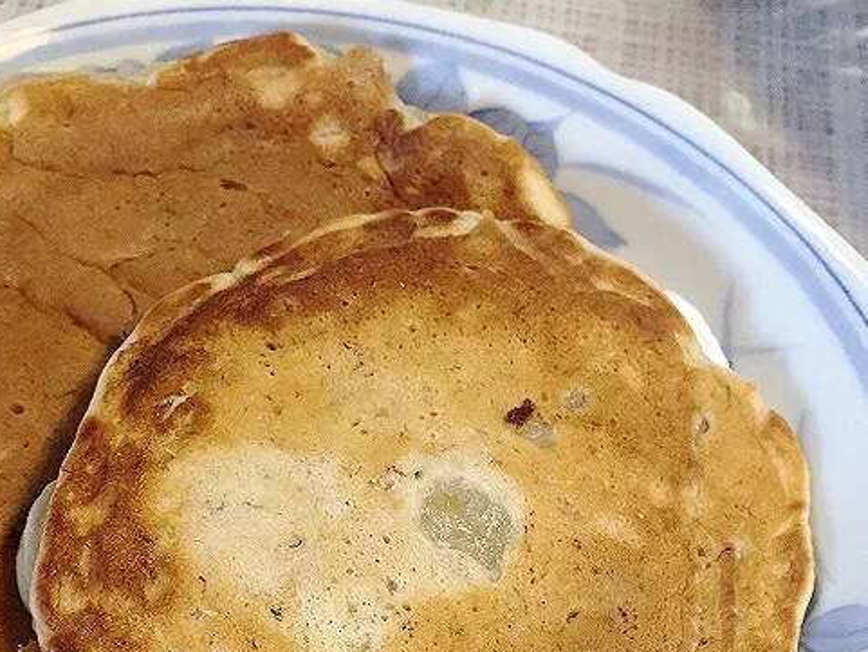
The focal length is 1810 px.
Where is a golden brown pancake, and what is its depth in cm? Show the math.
Position in the image: (423, 546)
Endpoints: (38, 562), (807, 530)
Apparent size = √((807 - 38)² + (562 - 530)²) = 770 px
Physical size ≈ 12.5 cm
Depth = focal length · physical size / apparent size = 1810 · 12.5 / 770 = 29.4 cm
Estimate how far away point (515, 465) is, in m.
0.299
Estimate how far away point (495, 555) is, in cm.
29.3
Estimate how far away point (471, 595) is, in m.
0.290
